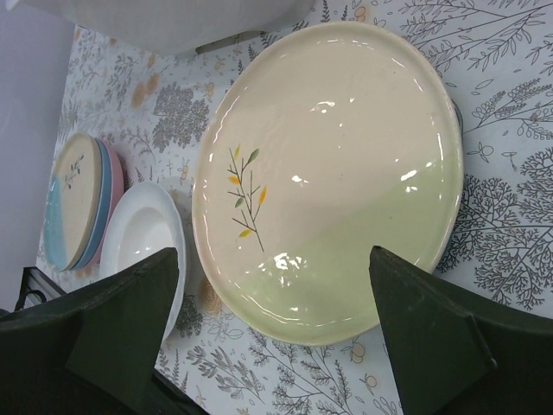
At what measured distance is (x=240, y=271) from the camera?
10.08 inches

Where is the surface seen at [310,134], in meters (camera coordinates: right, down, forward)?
(0.023, -0.051, 0.227)

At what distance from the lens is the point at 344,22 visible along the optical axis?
21.1 centimetres

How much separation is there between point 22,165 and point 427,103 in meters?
0.843

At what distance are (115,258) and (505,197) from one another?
1.318 ft

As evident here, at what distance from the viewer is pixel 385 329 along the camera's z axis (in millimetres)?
127

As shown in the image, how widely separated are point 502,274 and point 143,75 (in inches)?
19.69

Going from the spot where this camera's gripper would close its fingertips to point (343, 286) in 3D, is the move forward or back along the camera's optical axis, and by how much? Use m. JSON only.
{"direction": "forward", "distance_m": 0.051}

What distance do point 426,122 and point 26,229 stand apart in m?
0.867

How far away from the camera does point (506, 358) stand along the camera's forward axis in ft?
0.197

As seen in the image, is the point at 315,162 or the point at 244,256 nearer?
the point at 315,162

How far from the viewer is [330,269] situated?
207 millimetres

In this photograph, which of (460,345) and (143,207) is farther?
(143,207)

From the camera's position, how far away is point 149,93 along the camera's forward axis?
470 millimetres

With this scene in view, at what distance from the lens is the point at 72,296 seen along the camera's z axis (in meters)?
0.090

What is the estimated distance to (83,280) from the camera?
55.5 centimetres

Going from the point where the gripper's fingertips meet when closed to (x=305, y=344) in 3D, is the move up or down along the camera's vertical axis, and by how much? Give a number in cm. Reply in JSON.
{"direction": "down", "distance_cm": 6.1}

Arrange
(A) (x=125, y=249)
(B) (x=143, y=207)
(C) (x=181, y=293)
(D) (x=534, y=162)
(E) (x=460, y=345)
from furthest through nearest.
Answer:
(A) (x=125, y=249), (B) (x=143, y=207), (C) (x=181, y=293), (D) (x=534, y=162), (E) (x=460, y=345)

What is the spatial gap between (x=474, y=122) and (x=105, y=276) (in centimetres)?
41.4

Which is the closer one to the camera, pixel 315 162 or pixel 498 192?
pixel 498 192

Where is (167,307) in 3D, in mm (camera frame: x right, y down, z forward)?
(-43, 37, 132)

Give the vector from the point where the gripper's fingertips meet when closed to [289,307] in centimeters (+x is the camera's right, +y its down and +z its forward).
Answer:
(1.0, 4.4, 7.4)

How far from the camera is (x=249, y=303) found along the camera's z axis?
0.245m

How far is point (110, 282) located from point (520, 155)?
0.665 ft

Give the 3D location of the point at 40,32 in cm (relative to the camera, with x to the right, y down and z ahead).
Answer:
(-51.2, -38.7, 72.6)

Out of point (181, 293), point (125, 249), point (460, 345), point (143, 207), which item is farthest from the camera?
point (125, 249)

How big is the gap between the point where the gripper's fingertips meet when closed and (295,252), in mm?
77
